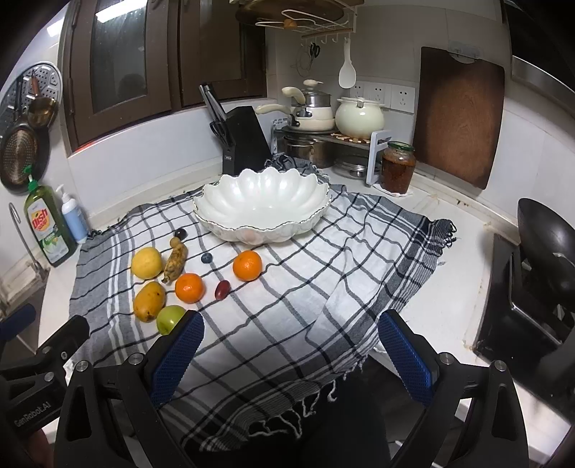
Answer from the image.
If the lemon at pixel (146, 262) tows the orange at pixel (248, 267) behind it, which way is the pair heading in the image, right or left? Left.
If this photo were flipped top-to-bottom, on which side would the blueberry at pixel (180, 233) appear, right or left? Left.
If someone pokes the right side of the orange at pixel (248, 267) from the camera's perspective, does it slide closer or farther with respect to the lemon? Closer.
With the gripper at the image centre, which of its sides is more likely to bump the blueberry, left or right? Left.
